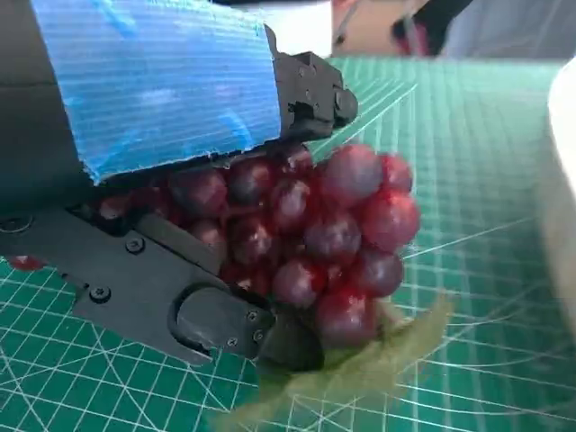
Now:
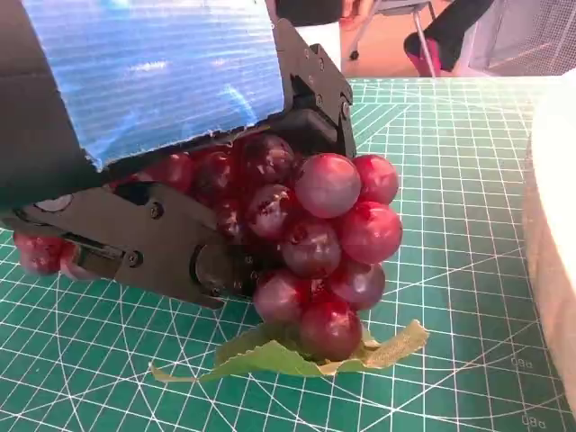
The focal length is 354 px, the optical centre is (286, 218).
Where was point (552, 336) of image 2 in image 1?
[569, 285]
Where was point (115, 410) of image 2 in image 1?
[149, 366]
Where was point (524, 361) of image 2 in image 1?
[534, 317]
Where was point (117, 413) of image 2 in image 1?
[151, 368]
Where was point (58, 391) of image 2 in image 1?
[91, 349]
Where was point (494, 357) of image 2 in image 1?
[507, 314]
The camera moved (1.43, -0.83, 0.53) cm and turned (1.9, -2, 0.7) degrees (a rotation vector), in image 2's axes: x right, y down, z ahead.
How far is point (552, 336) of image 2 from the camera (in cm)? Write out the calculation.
In image 1: (569, 285)
Lens distortion: small
Without the rotation = (569, 285) rotated by (-1.9, 2, -0.7) degrees = (593, 296)
Parallax in x = 593 - 552 = 41 px
Pixels from centre = 593 - 286 = 307 px
Depth = (focal length * move right - pixels from centre * move ahead) / parallax = (354 * 1.43 - 307 * 0.53) / 41 = (506.22 - 162.71) / 41 = 343.51 / 41 = 8.4 cm
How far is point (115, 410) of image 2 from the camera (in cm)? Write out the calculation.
In image 1: (149, 366)
Lens distortion: small
Without the rotation = (149, 366) rotated by (-1.9, 2, -0.7) degrees = (163, 380)
Parallax in x = 163 - 115 = 48 px
Pixels from centre = 163 - 286 = -123 px
Depth = (focal length * move right - pixels from centre * move ahead) / parallax = (354 * 1.43 - (-123) * 0.53) / 48 = (506.22 - (-65.19)) / 48 = 571.41 / 48 = 11.9 cm
